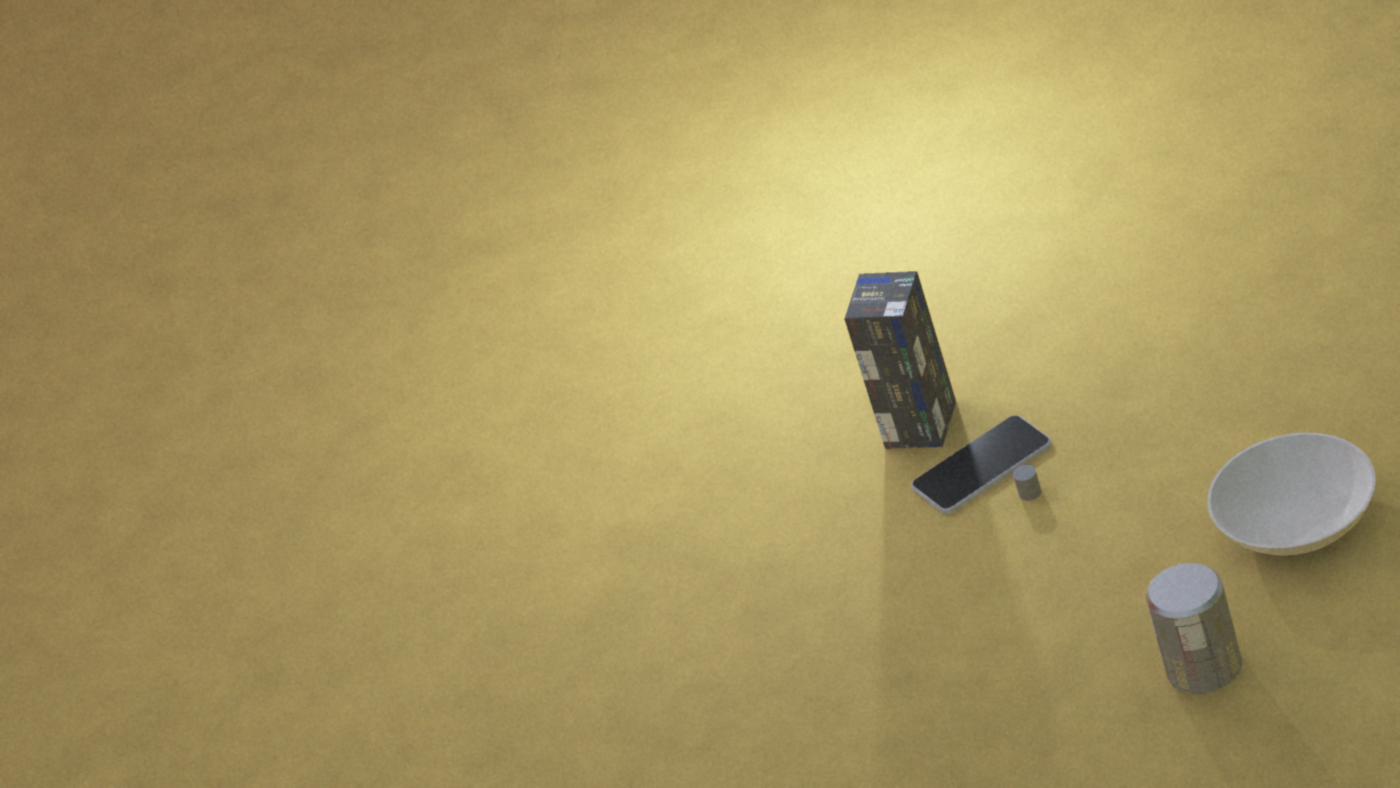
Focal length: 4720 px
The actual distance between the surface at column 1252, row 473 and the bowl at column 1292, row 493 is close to 0.04 metres.
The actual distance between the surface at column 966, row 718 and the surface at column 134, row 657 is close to 0.94 metres.
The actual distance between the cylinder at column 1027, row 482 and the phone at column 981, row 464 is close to 0.08 metres.
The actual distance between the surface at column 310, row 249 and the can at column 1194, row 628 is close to 1.40 metres.
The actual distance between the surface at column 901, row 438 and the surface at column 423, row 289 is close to 0.70 metres.
